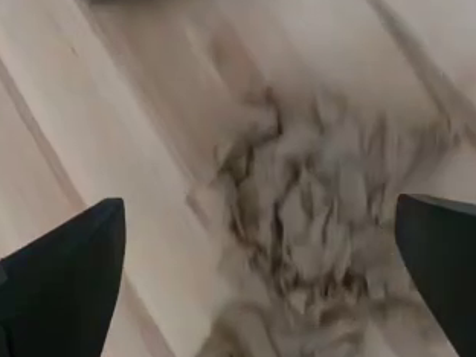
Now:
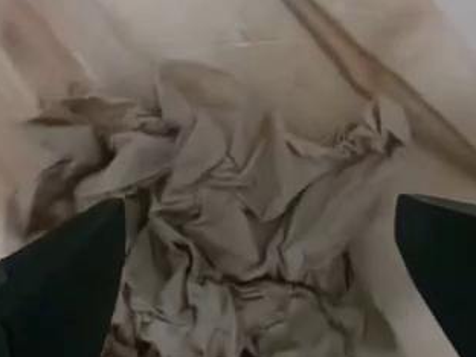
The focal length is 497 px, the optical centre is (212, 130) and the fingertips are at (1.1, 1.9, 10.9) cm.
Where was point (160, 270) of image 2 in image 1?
[307, 213]
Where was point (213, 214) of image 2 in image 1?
[346, 180]
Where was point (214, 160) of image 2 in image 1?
[351, 148]
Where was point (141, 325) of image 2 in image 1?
[285, 247]
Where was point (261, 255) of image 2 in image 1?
[368, 208]
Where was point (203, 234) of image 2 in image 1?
[339, 192]
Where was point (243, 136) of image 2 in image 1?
[368, 134]
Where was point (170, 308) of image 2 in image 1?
[314, 238]
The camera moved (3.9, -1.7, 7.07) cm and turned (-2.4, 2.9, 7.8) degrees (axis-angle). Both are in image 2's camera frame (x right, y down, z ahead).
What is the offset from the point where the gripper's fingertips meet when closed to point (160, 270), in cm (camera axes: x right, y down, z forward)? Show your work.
In image 1: (307, 213)
Lens distortion: small
With the camera's turn undone = (307, 213) rotated by (2.4, -2.9, -7.8) degrees = (290, 179)
Parallax in x = 290 - 160 = 130 px
Pixels from centre = 290 - 212 = 78 px
Depth = (focal length × move right - pixels from centre × move ahead) / parallax = (497 × 3.9 - 78 × 7.07) / 130 = (1938.3 - 551.46) / 130 = 1386.84 / 130 = 10.7 cm
Right of the camera = (x - centre x) × depth / focal length = (160 - 212) × 10.7 / 497 = -1.1 cm
Down from the camera = (y - centre y) × depth / focal length = (270 - 130) × 10.7 / 497 = 3.0 cm
From the fingertips = (right, down, depth) - fingertips = (-1.1, 3.0, 10.7) - (1.1, 1.9, 10.9) = (-2.2, 1.1, -0.2) cm
Between the fingers? maybe
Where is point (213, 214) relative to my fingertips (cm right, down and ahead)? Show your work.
In image 1: (346, 180)
Lens distortion: small
With the camera's turn undone = (346, 180) rotated by (2.4, -2.9, -7.8) degrees = (323, 142)
Parallax in x = 323 - 213 = 110 px
Pixels from centre = 323 - 212 = 111 px
Depth = (focal length × move right - pixels from centre × move ahead) / parallax = (497 × 3.9 - 111 × 7.07) / 110 = (1938.3 - 784.77) / 110 = 1153.53 / 110 = 10.5 cm
Right of the camera = (x - centre x) × depth / focal length = (213 - 212) × 10.5 / 497 = 0.0 cm
Down from the camera = (y - centre y) × depth / focal length = (214 - 130) × 10.5 / 497 = 1.8 cm
From the fingertips = (right, down, depth) - fingertips = (0.0, 1.8, 10.5) - (1.1, 1.9, 10.9) = (-1.1, -0.1, -0.4) cm
Between the fingers? yes
